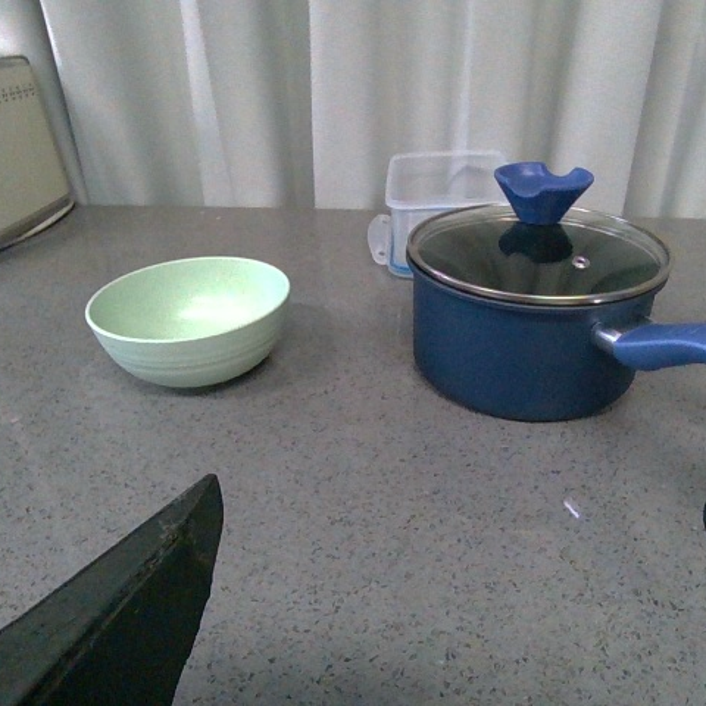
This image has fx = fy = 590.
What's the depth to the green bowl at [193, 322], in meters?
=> About 0.444 m.
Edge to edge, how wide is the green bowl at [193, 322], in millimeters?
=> About 120 mm.
